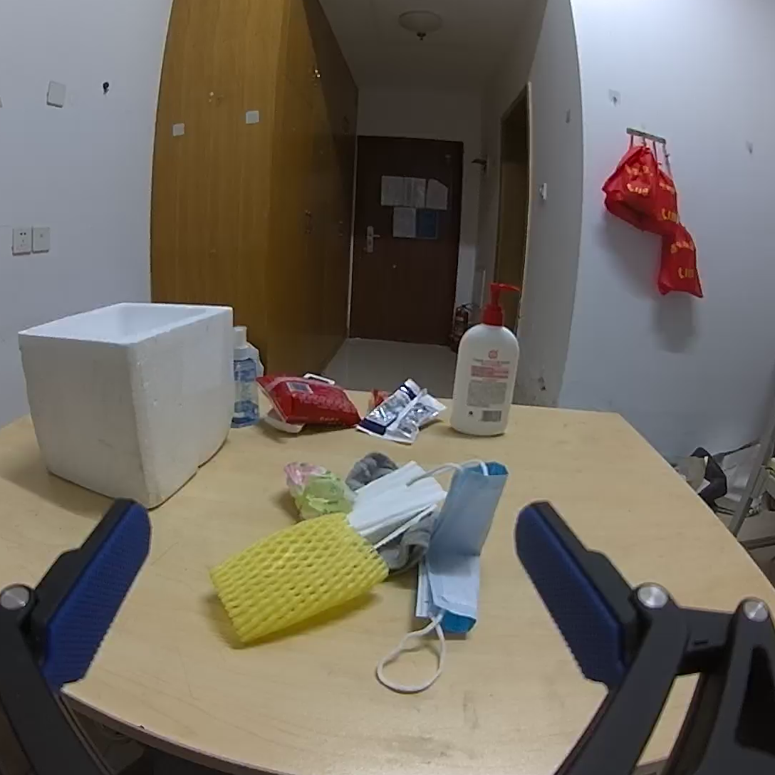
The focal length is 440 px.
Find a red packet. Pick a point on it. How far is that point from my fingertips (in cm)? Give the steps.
Where the fingertips would meet: pixel (335, 497), depth ≈ 12.9 cm
Red packet: pixel (310, 402), depth ≈ 53.5 cm
Forward = object depth - fingertip depth = 53.5 - 12.9 = 40.6 cm
Right of the fingertips ≈ -2.8 cm
Down from the fingertips ≈ -0.5 cm
Total distance = √(forward² + right² + down²) = √(40.6² + (-2.8)² + (-0.5)²) = 40.7 cm
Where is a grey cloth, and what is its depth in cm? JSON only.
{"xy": [373, 464], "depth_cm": 43.1}
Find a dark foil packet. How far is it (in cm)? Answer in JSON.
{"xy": [402, 418], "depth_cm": 56.3}
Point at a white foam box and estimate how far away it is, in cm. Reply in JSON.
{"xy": [128, 391], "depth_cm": 33.1}
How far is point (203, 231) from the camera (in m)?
1.79
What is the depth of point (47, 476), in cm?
39.9
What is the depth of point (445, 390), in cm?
297.3
